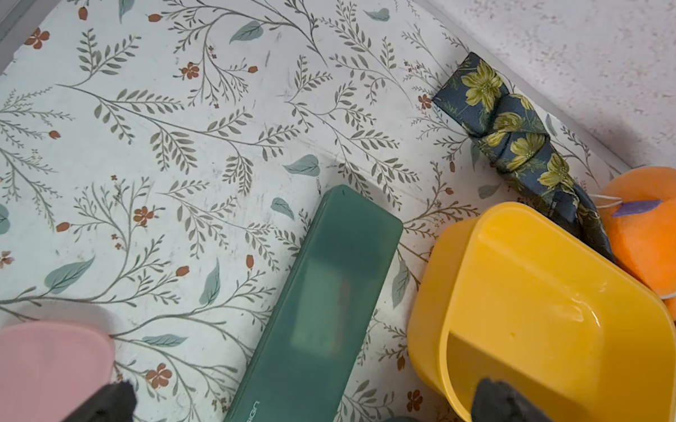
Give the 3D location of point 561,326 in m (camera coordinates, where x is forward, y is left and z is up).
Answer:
(0.389, -0.217, -0.105)

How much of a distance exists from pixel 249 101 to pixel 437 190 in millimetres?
188

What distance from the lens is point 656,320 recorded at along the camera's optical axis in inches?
14.30

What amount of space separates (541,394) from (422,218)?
190mm

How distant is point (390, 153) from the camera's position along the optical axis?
13.69 inches

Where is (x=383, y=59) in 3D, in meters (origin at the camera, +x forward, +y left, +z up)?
(0.355, -0.041, 0.136)

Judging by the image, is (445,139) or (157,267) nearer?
(157,267)

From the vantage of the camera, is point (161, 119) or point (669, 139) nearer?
point (161, 119)

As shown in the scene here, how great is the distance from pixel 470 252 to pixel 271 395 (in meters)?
0.174

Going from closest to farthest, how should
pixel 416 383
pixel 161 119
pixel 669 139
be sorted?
1. pixel 161 119
2. pixel 416 383
3. pixel 669 139

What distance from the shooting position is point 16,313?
233 mm

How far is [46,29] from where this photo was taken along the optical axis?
0.253m

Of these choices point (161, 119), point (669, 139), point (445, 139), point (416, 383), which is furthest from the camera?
point (669, 139)

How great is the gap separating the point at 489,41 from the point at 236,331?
0.383m

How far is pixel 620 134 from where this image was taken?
459 mm

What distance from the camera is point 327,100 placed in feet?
1.083

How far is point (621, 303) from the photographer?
0.376m

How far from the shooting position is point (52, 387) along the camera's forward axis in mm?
222

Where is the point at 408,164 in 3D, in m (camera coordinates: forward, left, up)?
(0.353, -0.064, 0.041)

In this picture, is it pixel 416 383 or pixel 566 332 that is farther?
pixel 566 332

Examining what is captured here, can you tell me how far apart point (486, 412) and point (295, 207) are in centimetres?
23.8

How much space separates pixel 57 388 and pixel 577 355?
0.439 m

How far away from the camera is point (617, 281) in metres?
0.356
